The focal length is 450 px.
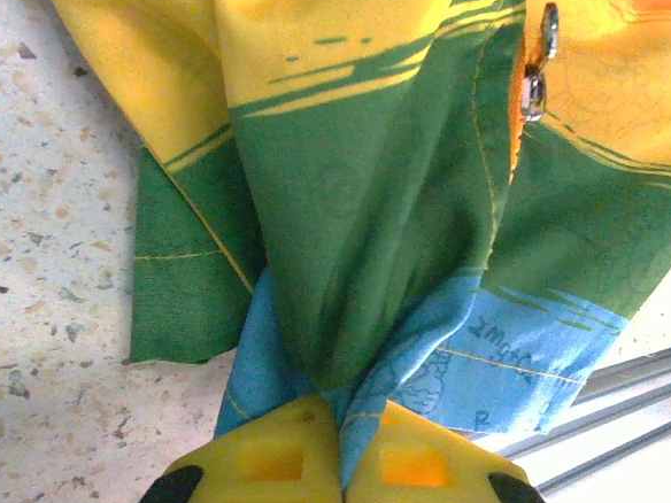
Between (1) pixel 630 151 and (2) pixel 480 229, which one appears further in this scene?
(1) pixel 630 151

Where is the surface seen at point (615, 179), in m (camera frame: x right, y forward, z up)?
(0.086, 0.136, 0.022)

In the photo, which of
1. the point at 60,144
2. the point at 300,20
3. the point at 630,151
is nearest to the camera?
the point at 300,20

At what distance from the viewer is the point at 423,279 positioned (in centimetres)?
7.8

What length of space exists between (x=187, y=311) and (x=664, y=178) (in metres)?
0.146

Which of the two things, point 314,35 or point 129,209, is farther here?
point 129,209

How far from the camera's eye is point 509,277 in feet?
0.403

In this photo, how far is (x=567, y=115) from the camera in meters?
0.131

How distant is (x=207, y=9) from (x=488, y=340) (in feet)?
0.337

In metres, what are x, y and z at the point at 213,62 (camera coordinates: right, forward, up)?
(-0.022, 0.081, 0.034)

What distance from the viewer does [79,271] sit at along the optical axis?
0.091 meters

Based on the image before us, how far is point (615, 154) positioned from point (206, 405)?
0.458 ft

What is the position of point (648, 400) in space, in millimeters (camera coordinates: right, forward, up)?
(181, 254, -86)

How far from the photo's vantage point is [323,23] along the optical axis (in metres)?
0.064

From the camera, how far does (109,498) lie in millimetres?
104

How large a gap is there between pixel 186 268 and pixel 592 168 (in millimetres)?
119

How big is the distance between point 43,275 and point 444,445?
0.081 m

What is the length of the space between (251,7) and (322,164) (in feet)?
0.079

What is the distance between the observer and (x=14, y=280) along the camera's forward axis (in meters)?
0.085

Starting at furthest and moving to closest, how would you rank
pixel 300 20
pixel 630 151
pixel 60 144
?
1. pixel 630 151
2. pixel 60 144
3. pixel 300 20

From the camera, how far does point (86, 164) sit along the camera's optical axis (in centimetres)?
8.7

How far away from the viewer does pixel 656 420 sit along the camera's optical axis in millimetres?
267

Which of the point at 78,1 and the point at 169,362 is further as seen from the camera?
the point at 169,362
